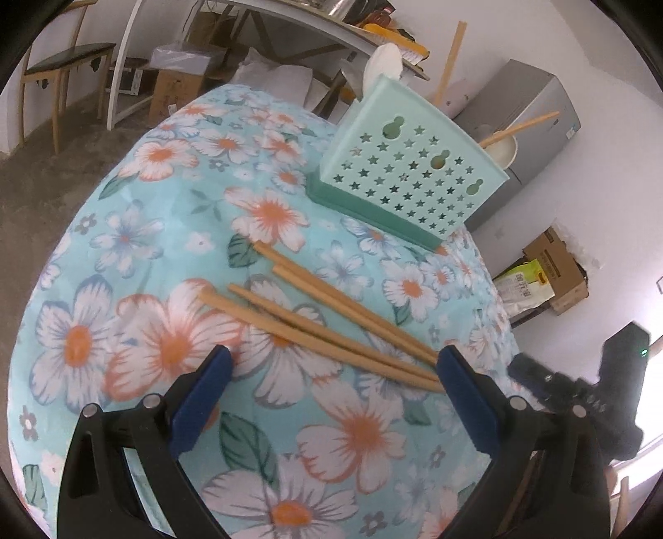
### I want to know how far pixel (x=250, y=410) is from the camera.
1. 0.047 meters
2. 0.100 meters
2

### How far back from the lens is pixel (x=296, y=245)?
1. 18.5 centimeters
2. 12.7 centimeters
1

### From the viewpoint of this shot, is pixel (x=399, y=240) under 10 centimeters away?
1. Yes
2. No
2

